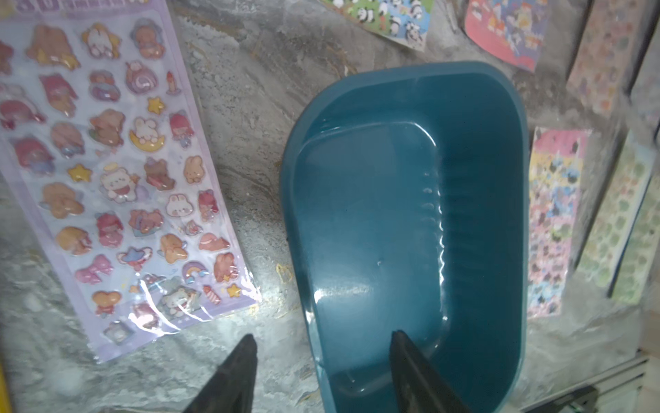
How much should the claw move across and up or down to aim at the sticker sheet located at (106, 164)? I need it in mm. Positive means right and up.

-121, 52

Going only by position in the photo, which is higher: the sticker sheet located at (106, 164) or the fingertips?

the sticker sheet located at (106, 164)

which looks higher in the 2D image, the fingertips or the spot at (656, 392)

the fingertips

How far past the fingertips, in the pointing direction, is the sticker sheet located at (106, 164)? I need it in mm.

64

